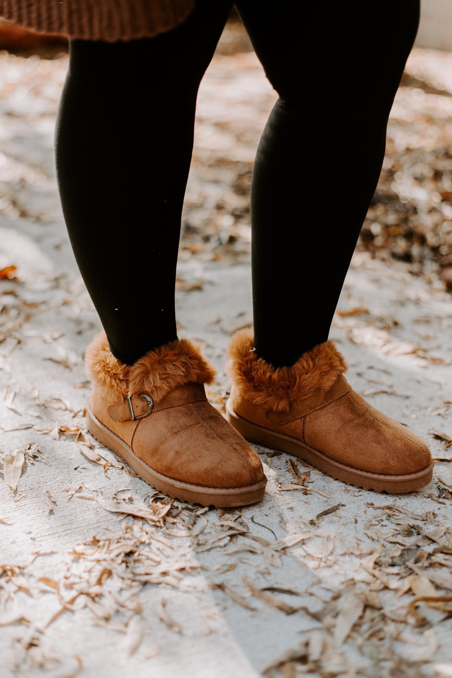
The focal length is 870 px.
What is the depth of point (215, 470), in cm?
88.8
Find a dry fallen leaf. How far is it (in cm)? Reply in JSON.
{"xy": [347, 616], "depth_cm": 78.0}
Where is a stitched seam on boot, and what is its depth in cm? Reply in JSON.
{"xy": [225, 441], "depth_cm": 91.1}
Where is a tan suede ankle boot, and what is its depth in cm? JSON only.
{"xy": [322, 419], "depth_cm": 95.6}
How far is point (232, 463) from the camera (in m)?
0.891
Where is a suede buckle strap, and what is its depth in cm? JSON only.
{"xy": [145, 401], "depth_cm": 93.2}
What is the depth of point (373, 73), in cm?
83.9
